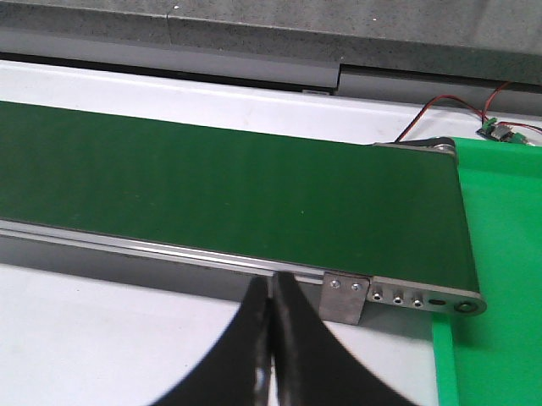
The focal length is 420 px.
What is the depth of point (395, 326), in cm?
35.2
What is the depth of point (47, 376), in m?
0.32
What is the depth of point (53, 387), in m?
0.32
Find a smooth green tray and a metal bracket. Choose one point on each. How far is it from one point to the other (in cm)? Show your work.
Smooth green tray: pixel (495, 347), depth ≈ 33.6 cm
Metal bracket: pixel (343, 296), depth ≈ 32.1 cm
Difference in the image plane ≈ 13.2 cm
Depth difference = 33.6 − 32.1 = 1.5 cm
Straight-line distance = √(difference in the image plane² + depth difference²) = √(13.2² + 1.5²) = 13.3 cm
